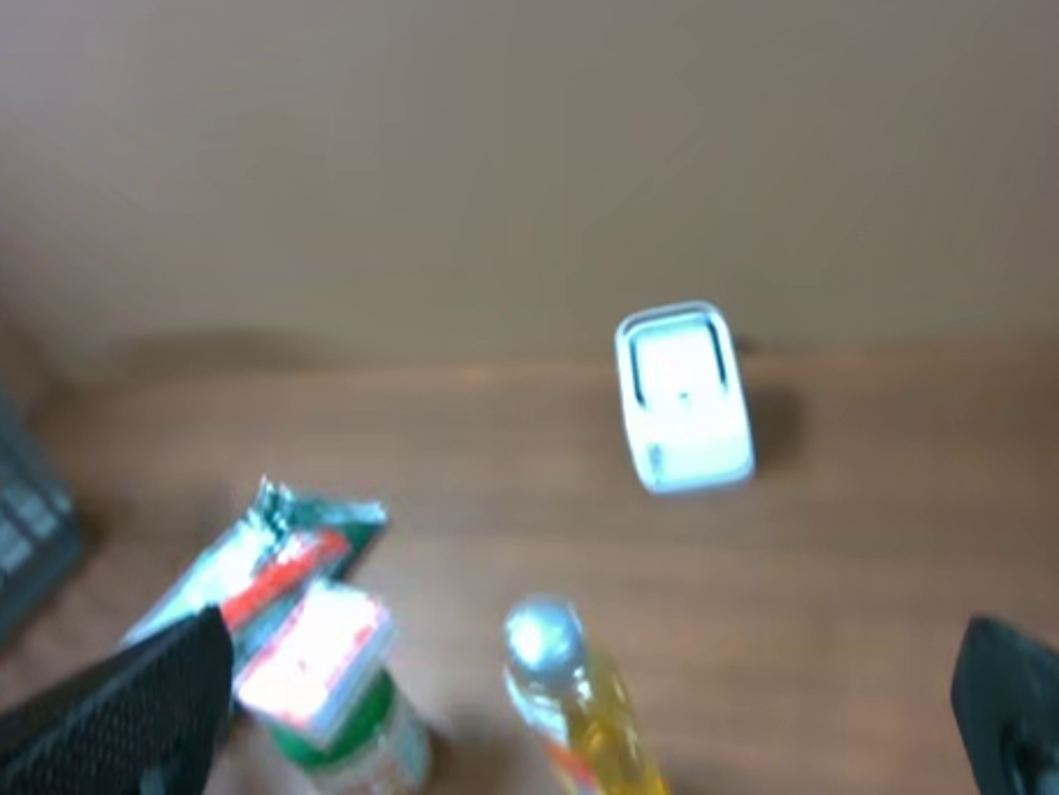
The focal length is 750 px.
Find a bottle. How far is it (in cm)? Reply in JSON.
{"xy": [566, 689], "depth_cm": 31.1}
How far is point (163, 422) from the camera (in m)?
0.868
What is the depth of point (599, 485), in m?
0.612
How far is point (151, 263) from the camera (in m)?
0.837
